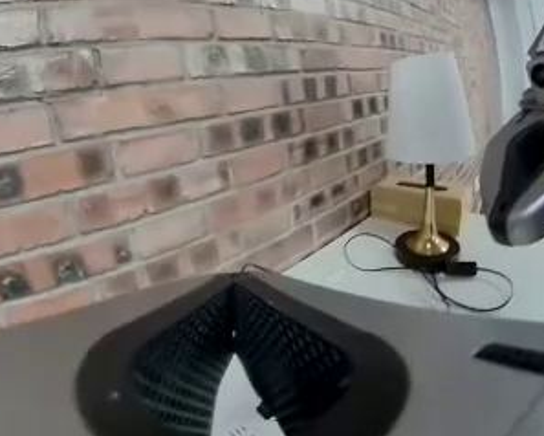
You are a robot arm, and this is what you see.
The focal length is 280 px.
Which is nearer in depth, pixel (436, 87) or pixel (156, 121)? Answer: Pixel (156, 121).
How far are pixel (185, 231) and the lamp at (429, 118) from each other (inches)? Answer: 16.3 inches.
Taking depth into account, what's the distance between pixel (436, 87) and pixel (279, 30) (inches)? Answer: 11.3 inches.
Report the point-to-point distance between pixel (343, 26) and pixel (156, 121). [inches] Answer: 19.5 inches.
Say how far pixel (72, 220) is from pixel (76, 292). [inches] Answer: 4.0 inches.
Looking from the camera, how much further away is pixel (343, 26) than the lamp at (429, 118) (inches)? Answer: 5.4 inches.
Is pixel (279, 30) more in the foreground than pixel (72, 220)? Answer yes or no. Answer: No.
